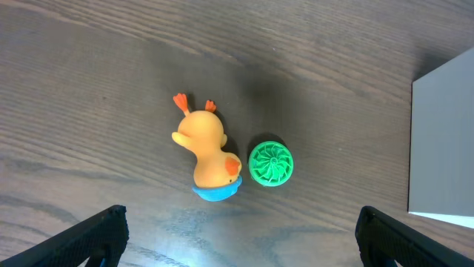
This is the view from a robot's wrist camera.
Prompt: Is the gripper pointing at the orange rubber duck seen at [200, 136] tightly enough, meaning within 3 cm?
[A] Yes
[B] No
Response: B

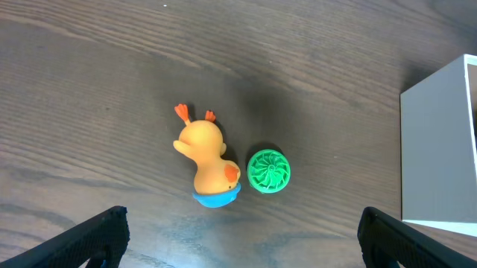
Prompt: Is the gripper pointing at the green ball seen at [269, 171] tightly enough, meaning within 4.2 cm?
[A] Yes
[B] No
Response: B

